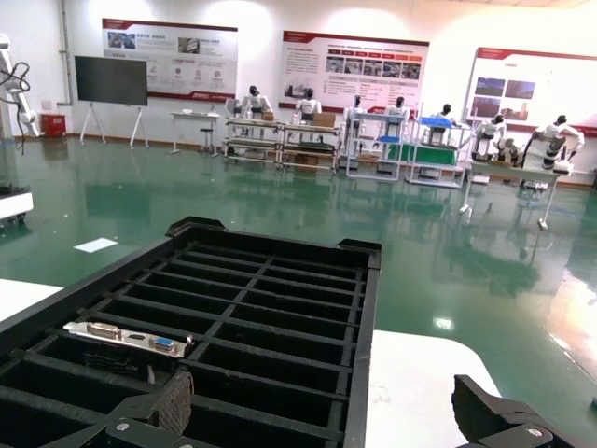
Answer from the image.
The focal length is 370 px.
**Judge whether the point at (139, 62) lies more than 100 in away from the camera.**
yes

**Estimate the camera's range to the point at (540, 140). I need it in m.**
4.293

